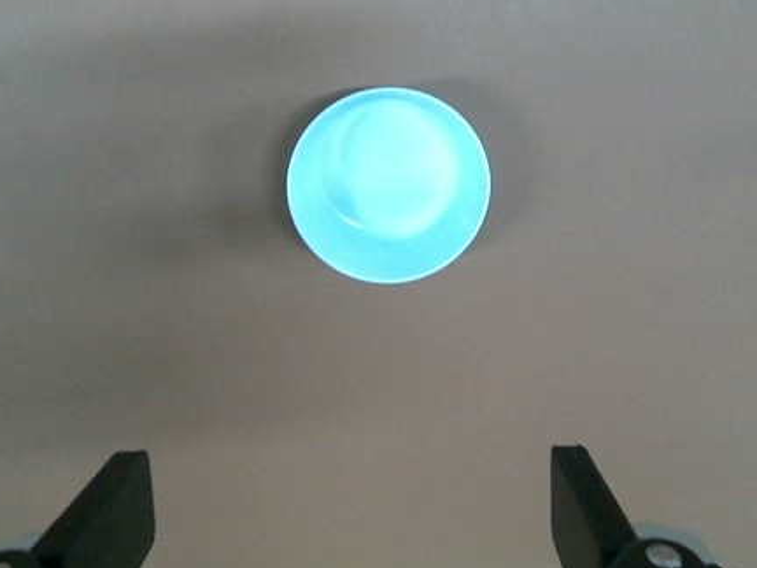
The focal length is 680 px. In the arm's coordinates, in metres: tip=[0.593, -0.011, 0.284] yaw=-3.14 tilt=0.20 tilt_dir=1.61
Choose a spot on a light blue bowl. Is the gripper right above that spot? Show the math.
Light blue bowl: at (389, 170)
Spot straight below the gripper: (371, 170)
Gap right in the picture ≈ 0.012 m
Gap up in the picture ≈ -0.001 m
Picture right, in the arm's axes = (cos(yaw), sin(yaw)) = (cos(-3.14), sin(-3.14)) = (-1.000, -0.002)
Picture up, in the arm's axes = (-sin(yaw), cos(yaw)) = (0.002, -1.000)
Move = gap right * picture right + gap up * picture up = 0.012 * (-1.000, -0.002) + (-0.001) * (0.002, -1.000) = (-0.012, 0.001) m
Target = tip + move = (0.593, -0.011) + (-0.012, 0.001) = (0.581, -0.010) m
Distance to move = sqrt((-0.012)^2 + 0.001^2) = 0.012 m
Lined up (within 0.02 m)? 0.012 < 0.02, so yes
